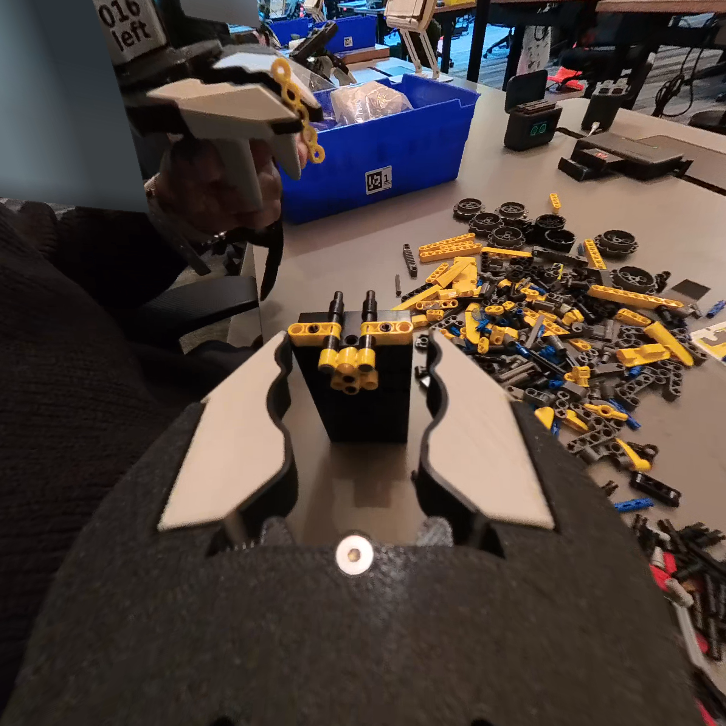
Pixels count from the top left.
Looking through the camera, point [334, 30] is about 96.7 cm away.
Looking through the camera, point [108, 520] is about 6.1 cm away.
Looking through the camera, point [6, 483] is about 12.3 cm away.
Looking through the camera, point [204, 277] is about 148.6 cm away.
